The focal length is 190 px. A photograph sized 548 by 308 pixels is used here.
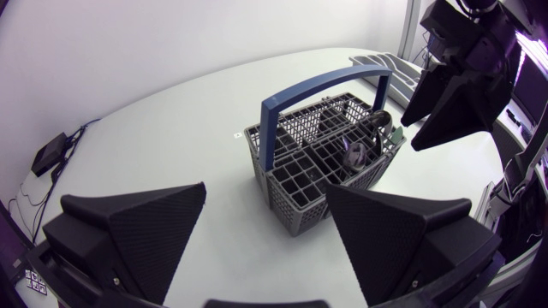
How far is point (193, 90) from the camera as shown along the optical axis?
0.62 metres

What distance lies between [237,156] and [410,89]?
1.926 feet

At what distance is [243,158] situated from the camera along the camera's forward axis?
0.40 meters

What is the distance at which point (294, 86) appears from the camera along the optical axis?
18.7 cm

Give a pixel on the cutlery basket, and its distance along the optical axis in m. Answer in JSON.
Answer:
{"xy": [317, 162], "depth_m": 0.249}

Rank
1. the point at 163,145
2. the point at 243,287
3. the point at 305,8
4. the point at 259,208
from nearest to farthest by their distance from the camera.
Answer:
the point at 243,287 → the point at 259,208 → the point at 163,145 → the point at 305,8

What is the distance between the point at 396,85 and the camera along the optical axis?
54.9cm

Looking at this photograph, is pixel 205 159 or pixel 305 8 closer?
pixel 205 159

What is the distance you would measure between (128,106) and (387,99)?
0.91 m

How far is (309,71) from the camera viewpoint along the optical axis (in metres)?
0.66

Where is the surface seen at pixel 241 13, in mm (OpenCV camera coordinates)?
(-91, -459, 594)

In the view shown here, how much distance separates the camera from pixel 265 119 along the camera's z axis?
0.19 metres

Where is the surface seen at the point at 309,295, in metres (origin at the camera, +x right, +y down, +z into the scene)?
(0.064, 0.228, 0.211)

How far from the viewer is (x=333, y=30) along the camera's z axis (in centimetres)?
80.4

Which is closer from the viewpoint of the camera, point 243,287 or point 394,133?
point 243,287

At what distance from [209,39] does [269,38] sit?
0.801ft

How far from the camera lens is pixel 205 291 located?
21.9 cm

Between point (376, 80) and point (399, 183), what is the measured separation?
38.2 cm
